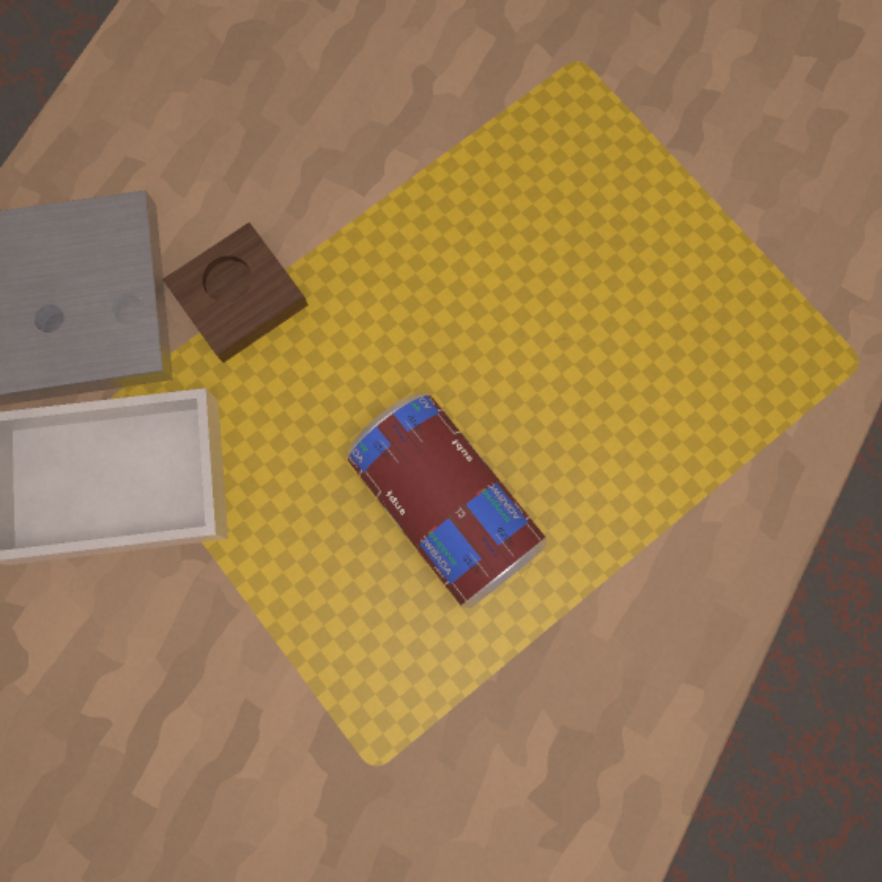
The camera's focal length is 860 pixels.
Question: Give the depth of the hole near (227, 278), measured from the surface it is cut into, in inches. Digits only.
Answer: 0.3

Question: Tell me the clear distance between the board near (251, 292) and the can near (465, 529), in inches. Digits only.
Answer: 4.2

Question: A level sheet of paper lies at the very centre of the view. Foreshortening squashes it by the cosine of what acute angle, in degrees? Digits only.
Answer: 12

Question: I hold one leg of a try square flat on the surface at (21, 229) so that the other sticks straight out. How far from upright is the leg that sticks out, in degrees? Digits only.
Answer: 0

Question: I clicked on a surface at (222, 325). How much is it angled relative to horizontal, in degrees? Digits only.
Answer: 0

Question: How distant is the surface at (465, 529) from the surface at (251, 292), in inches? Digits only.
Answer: 8.7

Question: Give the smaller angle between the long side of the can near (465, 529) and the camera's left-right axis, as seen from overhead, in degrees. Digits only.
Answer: 52

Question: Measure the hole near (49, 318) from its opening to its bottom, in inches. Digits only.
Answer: 0.6

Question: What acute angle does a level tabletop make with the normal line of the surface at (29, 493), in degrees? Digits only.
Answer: 90

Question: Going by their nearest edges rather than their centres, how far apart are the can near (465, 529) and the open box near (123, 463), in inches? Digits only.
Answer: 3.3

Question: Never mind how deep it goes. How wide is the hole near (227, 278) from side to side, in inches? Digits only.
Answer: 1.3

